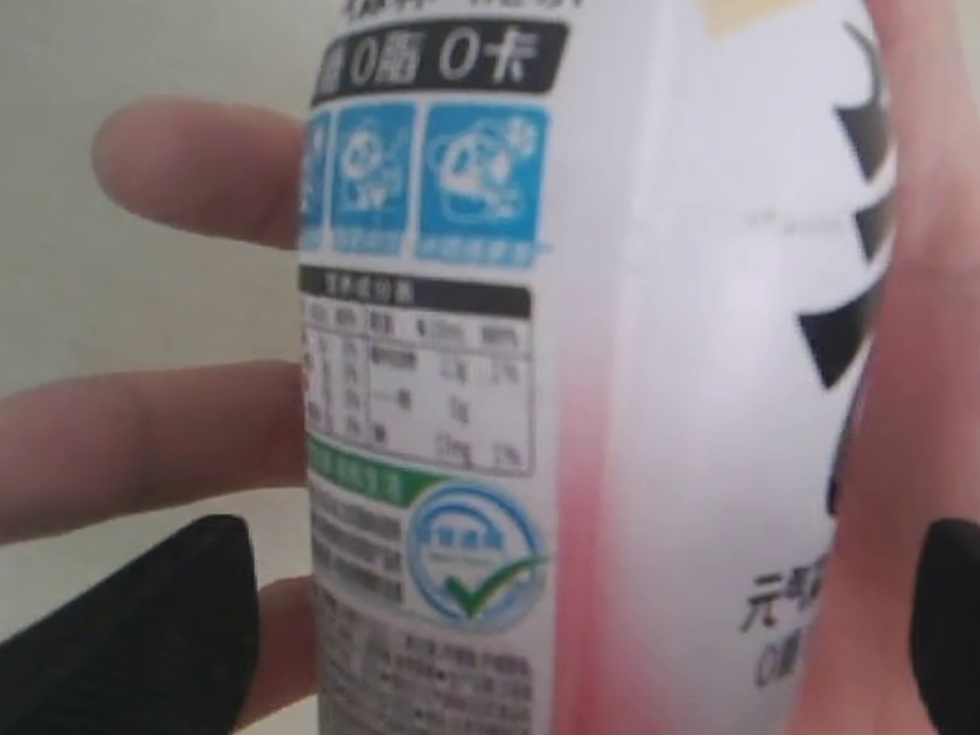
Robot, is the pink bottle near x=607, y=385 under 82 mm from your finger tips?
yes
